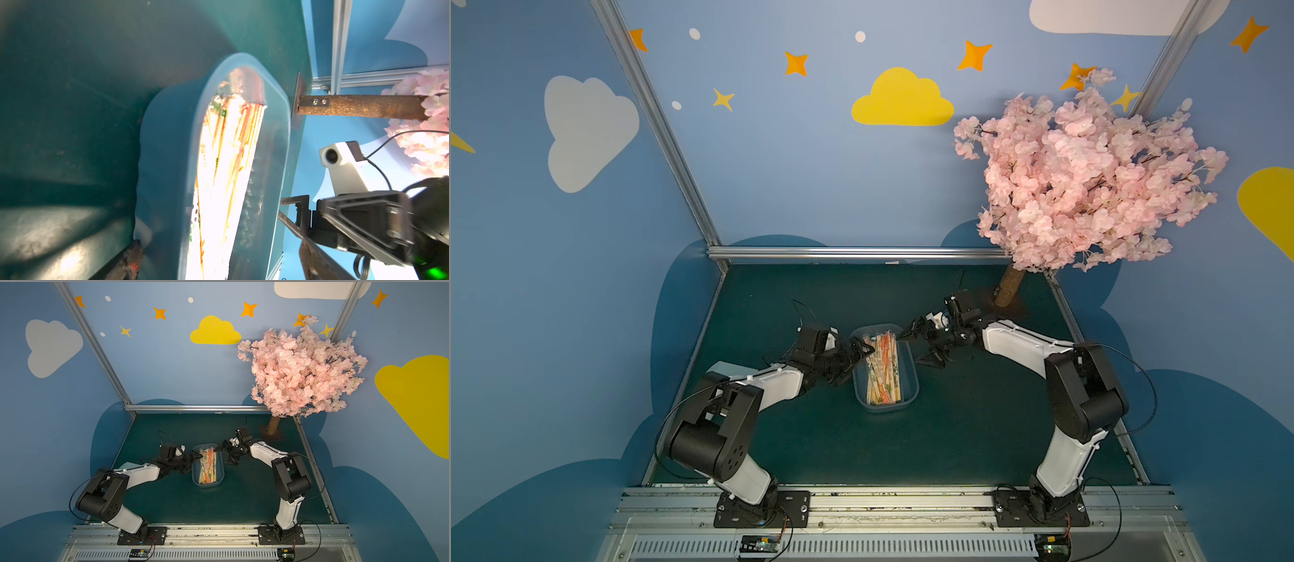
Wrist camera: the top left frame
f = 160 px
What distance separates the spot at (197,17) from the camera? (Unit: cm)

12.7

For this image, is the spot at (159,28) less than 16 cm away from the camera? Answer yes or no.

yes

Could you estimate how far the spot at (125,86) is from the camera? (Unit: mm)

94

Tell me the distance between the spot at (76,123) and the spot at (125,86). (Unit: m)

0.031

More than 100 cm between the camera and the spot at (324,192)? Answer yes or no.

no

